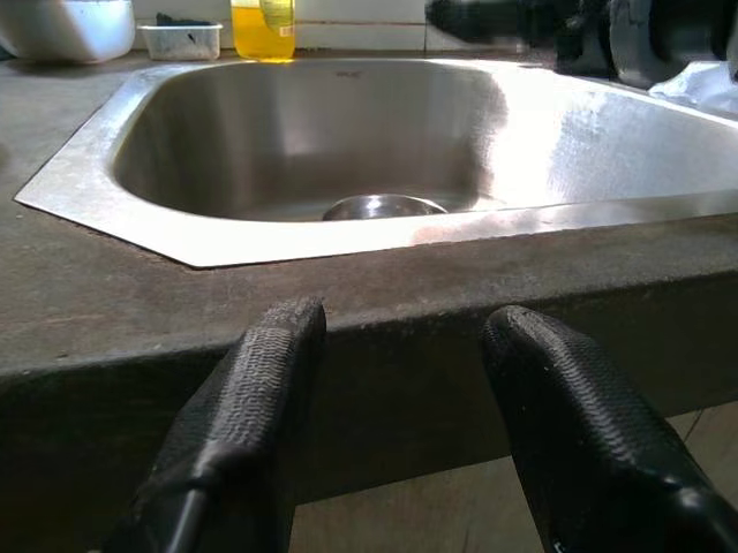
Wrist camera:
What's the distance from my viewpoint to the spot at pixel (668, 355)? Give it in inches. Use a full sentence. The scene depth at the spot at pixel (668, 355) is 6 inches.
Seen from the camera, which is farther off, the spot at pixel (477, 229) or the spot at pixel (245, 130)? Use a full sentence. Between the spot at pixel (245, 130) and the spot at pixel (477, 229), the one that lies farther from the camera is the spot at pixel (245, 130).
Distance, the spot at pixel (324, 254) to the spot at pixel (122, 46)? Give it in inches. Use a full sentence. As the crow flies, the spot at pixel (324, 254) to the spot at pixel (122, 46) is 18 inches.
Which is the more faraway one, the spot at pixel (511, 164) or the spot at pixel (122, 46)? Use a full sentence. Between the spot at pixel (511, 164) and the spot at pixel (122, 46), the object deeper in the scene is the spot at pixel (511, 164).
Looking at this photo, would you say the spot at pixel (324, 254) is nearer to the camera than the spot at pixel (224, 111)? Yes
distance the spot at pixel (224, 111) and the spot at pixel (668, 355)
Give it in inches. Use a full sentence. The estimated distance from the spot at pixel (668, 355) to the spot at pixel (224, 111) is 18 inches.
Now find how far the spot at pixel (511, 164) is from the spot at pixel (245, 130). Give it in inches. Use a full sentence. A string stretched from the spot at pixel (245, 130) to the spot at pixel (511, 164) would measure 13 inches.
